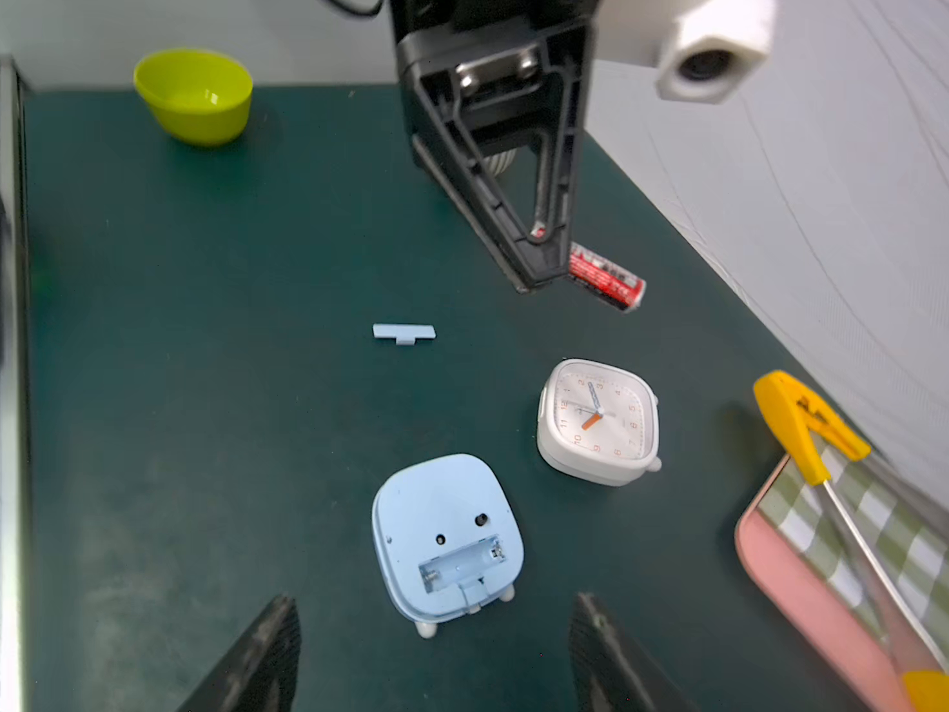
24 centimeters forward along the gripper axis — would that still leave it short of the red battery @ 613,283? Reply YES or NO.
NO

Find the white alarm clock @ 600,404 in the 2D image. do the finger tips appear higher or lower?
lower

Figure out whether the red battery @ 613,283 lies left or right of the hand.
right

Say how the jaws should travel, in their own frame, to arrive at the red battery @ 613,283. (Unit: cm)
7.8 centimeters right; 4.0 centimeters up; 11.6 centimeters forward

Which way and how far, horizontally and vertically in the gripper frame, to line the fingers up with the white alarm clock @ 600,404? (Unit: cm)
15.2 centimeters right; 10.0 centimeters down

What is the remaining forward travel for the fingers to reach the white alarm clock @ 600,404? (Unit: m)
0.266 meters

